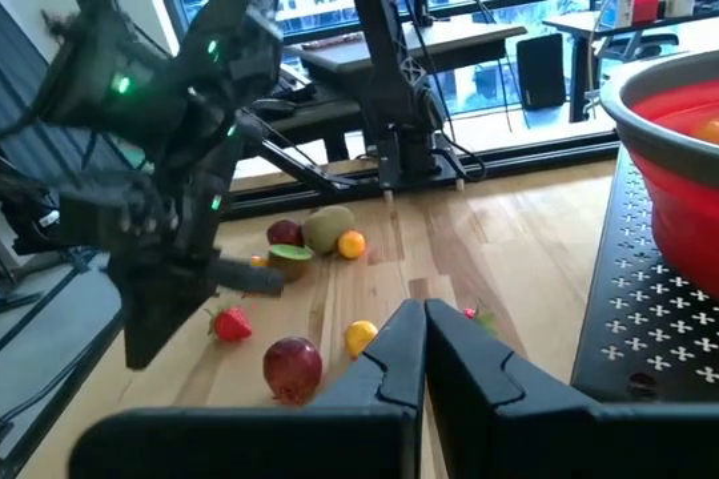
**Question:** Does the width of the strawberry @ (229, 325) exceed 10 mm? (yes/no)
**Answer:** Yes.

